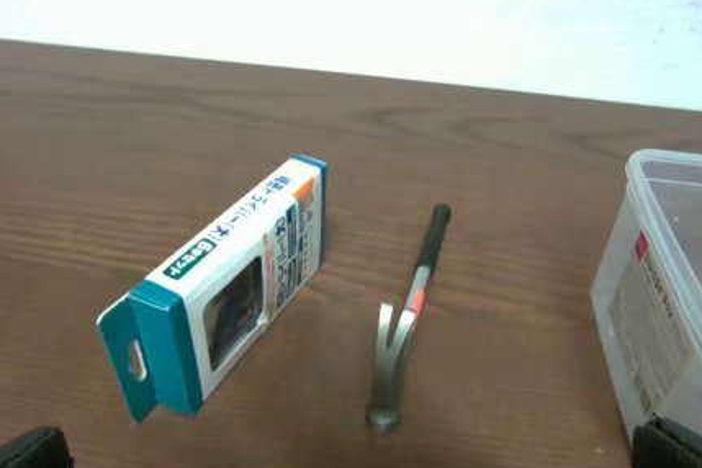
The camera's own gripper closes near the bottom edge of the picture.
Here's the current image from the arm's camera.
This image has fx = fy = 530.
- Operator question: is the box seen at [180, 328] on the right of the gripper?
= Nope.
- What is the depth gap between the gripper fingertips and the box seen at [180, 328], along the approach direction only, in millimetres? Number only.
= 118
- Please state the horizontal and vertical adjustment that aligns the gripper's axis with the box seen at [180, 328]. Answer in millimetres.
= left 79 / down 52
